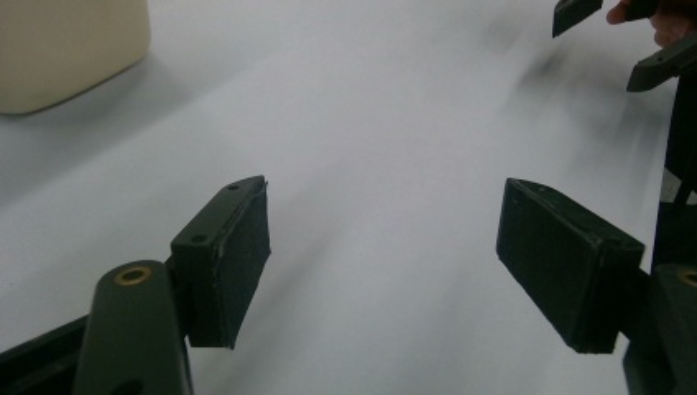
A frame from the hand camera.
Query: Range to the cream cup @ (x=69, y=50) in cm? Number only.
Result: 14.1
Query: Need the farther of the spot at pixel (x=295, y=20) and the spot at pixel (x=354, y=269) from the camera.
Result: spot at pixel (x=295, y=20)
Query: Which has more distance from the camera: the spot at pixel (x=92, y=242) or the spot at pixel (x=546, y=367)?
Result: spot at pixel (x=546, y=367)
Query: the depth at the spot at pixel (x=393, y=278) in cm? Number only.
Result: 17.4
